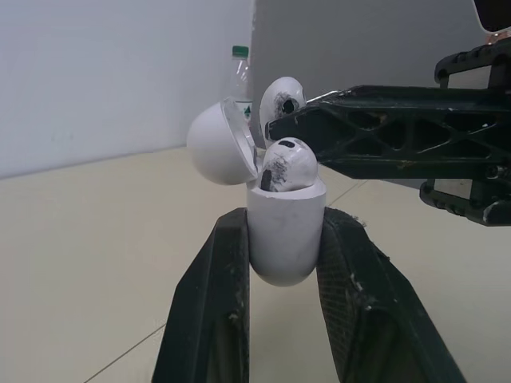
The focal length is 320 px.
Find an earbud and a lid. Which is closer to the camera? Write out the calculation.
Earbud: at (290, 163), depth: about 7.4 cm
Lid: at (240, 51), depth: about 61.2 cm
Depths: 7.4 < 61.2
Closer to the camera: earbud
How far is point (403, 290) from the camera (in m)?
0.062
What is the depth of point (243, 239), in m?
0.074
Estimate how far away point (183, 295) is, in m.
0.063
